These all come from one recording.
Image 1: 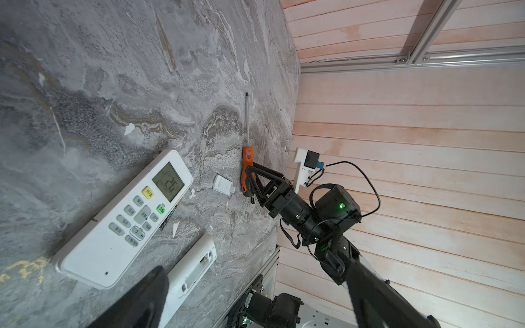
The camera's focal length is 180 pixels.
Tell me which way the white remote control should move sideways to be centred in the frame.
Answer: right
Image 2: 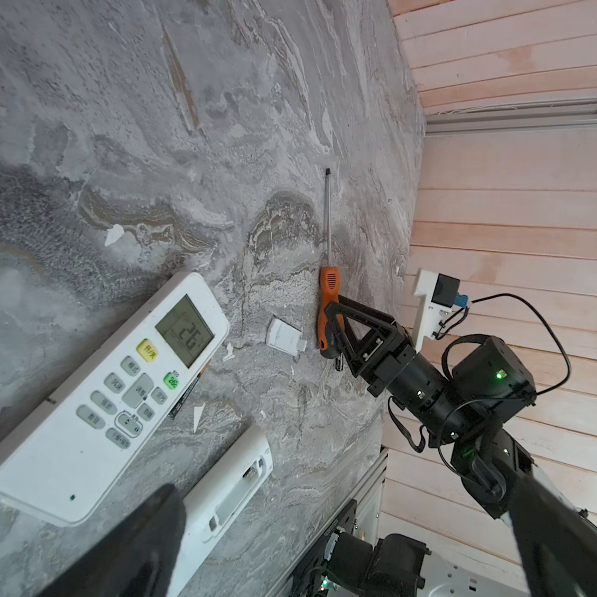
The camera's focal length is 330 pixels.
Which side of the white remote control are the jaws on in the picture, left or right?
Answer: right
